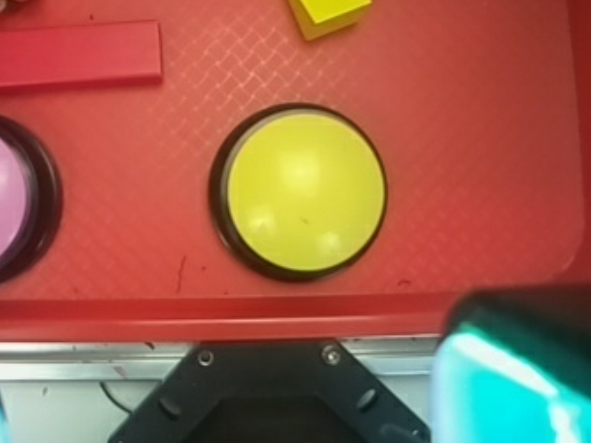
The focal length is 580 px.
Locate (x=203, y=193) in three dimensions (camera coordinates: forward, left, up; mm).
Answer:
(289, 45, 14)

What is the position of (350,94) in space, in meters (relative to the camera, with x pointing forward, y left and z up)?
(0.299, -0.029, 0.064)

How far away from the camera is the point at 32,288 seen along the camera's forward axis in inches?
10.92

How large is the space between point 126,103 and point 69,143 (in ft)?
0.115

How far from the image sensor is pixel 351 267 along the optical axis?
29.7cm

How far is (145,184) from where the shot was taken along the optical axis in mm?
285

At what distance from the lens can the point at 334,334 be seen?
0.284m

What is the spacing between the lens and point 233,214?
264 millimetres

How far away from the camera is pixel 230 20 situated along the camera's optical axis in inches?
11.43

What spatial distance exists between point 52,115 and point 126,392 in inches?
5.65

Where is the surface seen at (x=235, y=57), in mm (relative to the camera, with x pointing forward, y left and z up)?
(291, 30, 83)

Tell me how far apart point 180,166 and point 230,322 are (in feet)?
0.261

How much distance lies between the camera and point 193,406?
27.4 centimetres

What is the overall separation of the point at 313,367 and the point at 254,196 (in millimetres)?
86

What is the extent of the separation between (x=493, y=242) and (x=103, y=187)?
0.652ft

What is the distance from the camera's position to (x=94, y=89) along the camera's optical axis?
281mm

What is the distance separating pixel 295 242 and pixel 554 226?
14.1 centimetres

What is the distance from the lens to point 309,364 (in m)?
0.282
